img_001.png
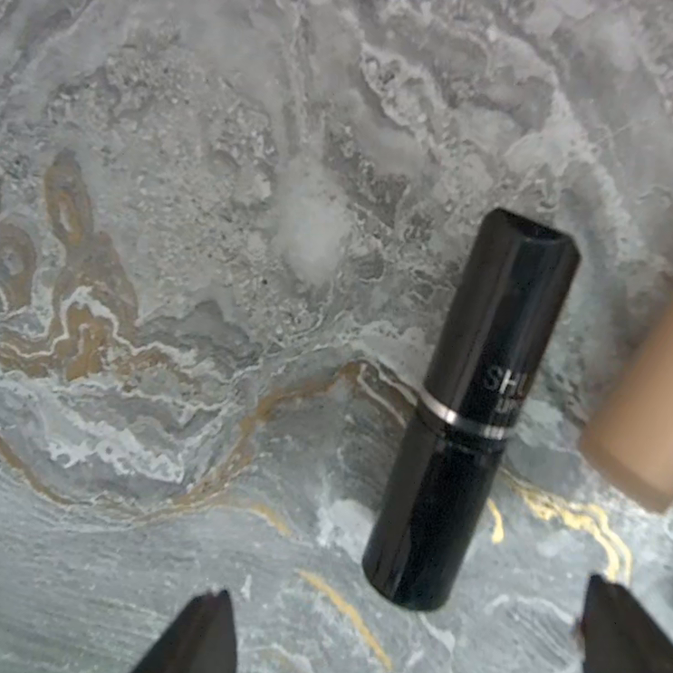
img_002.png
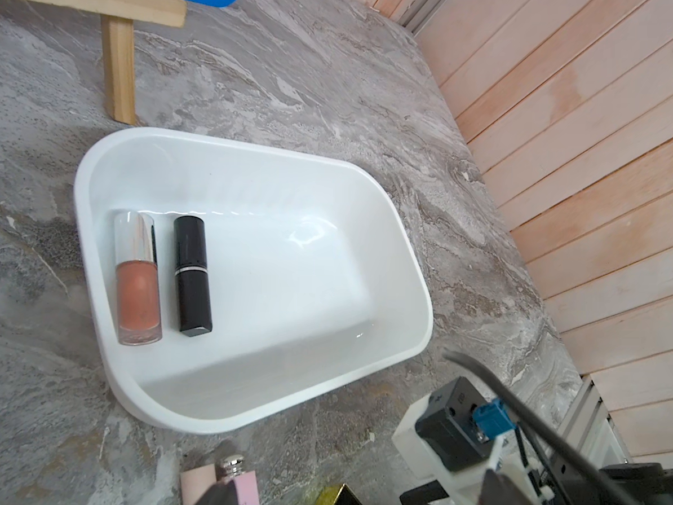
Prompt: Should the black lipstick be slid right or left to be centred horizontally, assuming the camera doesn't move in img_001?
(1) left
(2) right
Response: (1)

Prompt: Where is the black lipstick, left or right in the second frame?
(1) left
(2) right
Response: (1)

